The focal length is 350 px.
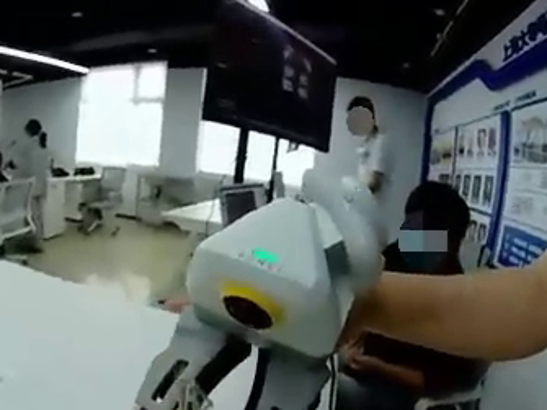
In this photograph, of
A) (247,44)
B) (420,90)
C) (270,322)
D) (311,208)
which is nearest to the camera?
(270,322)

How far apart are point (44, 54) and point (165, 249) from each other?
10.989 ft

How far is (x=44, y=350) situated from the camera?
1.835 ft

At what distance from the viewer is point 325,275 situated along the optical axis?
134 millimetres

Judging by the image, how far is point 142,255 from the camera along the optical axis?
3.624 m

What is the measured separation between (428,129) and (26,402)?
4.814 metres

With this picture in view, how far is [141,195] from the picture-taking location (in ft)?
16.290

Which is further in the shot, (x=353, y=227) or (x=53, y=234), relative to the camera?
(x=53, y=234)

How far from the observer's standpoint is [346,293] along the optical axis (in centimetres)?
14.9

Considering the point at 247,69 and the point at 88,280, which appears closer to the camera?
the point at 247,69

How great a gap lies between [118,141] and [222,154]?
5.721ft

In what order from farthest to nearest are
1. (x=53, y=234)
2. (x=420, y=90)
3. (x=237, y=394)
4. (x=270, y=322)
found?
(x=420, y=90)
(x=53, y=234)
(x=237, y=394)
(x=270, y=322)

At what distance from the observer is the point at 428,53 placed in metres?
3.521

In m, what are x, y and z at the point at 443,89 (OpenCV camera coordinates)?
(2.100, -1.412, 3.641)

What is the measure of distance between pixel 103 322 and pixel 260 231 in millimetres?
775

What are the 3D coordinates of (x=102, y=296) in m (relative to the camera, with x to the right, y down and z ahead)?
(-0.487, 0.259, 0.879)

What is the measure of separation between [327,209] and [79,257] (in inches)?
146.74

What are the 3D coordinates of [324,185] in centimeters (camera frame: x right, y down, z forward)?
(2.3, -0.9, 15.9)

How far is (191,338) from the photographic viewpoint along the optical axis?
0.169 meters

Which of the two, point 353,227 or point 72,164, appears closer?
point 353,227

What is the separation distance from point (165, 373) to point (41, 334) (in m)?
0.678

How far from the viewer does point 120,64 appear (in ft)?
16.540

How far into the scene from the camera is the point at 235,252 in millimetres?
132
